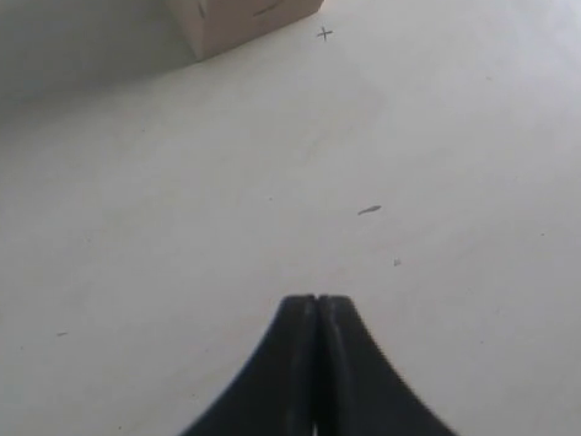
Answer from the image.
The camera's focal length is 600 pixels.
The direct distance between the surface at 505,354 and the surface at 344,264 works out to 10.2 cm.
The depth of the surface at 344,264 is 32.4 cm.
From where the picture was taken, the surface at 362,332 is about 10.2 cm away.
The surface at 505,354 sits 33.3 cm from the camera.
Measured from the camera, the surface at 95,219 is 30.4 cm away.
Between the surface at 23,413 and the surface at 391,418, the nearer to the camera turns out to be the surface at 391,418.
In camera coordinates, the surface at 514,240 has a depth of 34.6 cm.
